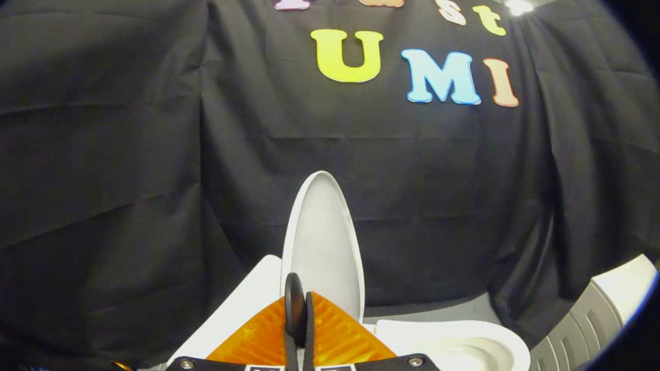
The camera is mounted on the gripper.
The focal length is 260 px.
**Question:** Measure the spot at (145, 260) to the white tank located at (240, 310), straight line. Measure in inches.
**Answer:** 22.3

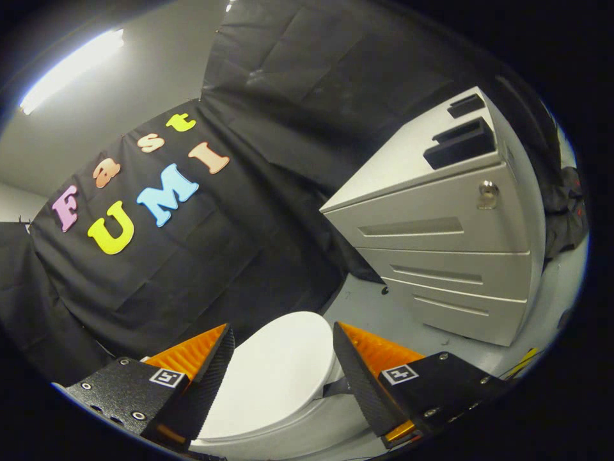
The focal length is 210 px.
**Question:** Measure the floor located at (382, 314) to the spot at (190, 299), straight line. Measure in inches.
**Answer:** 38.5

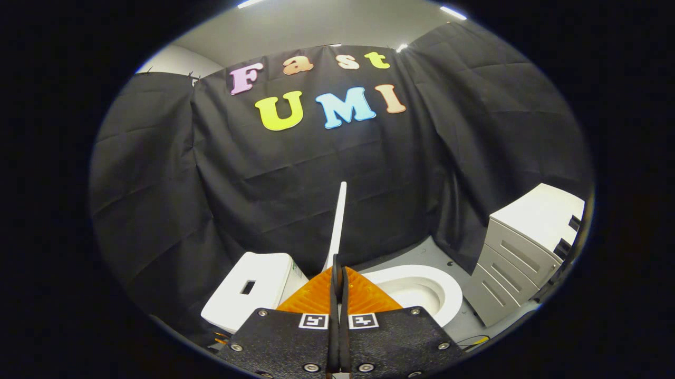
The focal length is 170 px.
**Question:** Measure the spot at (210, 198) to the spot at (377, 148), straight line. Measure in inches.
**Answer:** 45.8

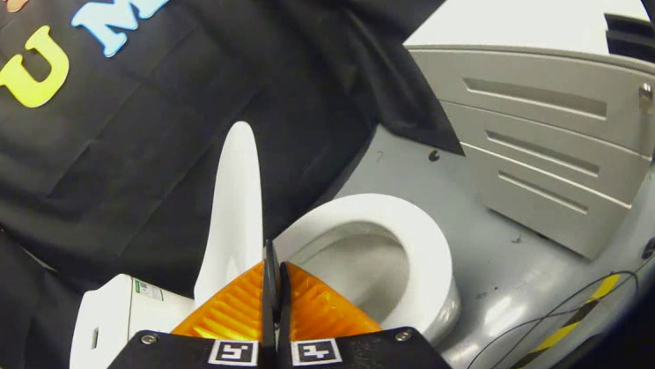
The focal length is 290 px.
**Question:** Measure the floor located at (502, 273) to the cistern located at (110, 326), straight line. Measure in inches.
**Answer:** 33.8

